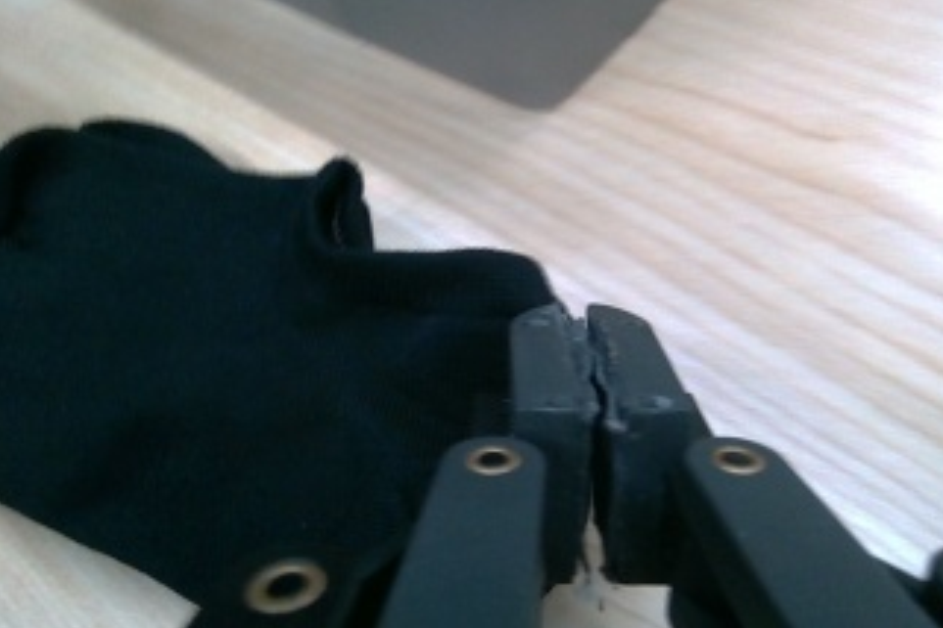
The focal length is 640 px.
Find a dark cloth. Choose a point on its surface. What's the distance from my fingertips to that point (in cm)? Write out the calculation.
Where the fingertips would meet: pixel (575, 362), depth: about 11.2 cm
Dark cloth: pixel (198, 377), depth: about 13.0 cm
Forward = object depth - fingertip depth = 13.0 - 11.2 = 1.8 cm
Right of the fingertips: about -7.6 cm
Down from the fingertips: about 0.4 cm
Straight-line distance = sqrt(forward^2 + right^2 + down^2) = sqrt(1.8^2 + (-7.6)^2 + 0.4^2) = 7.8 cm
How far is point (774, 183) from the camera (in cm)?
15.1
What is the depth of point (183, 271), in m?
0.152
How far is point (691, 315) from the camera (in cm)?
13.7
